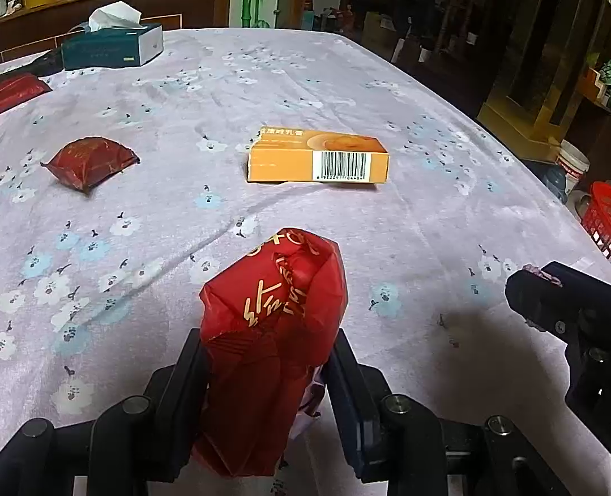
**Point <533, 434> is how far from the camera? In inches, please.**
5.7

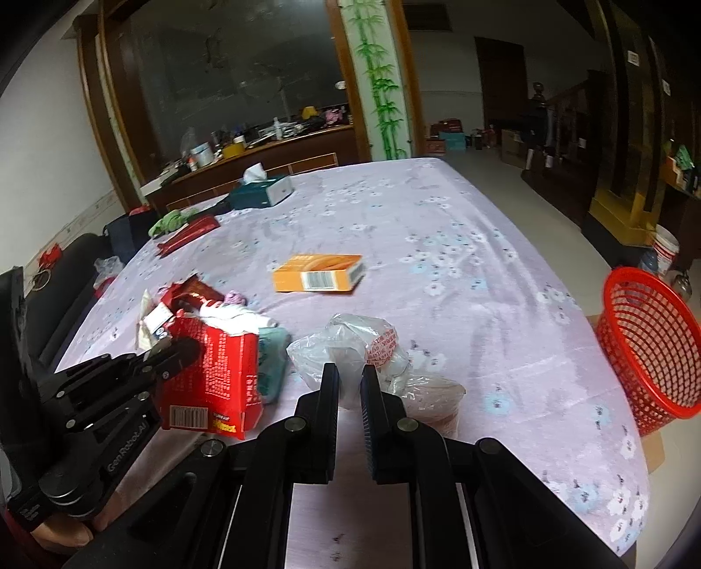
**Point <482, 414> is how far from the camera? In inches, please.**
6.7

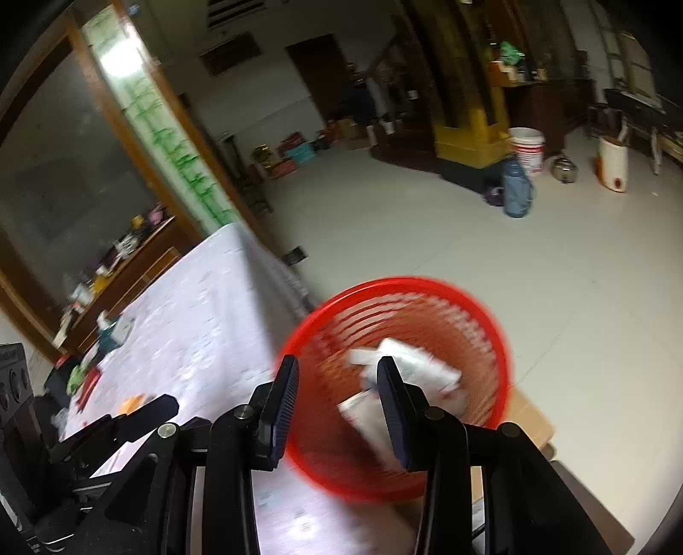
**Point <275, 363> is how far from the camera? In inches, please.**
11.9

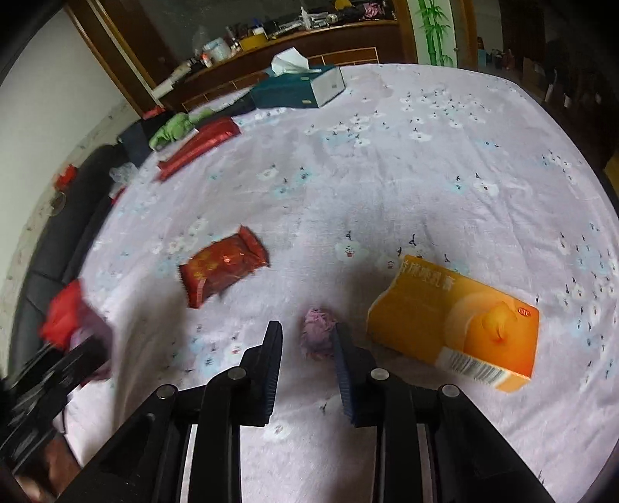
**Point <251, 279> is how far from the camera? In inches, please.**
7.5

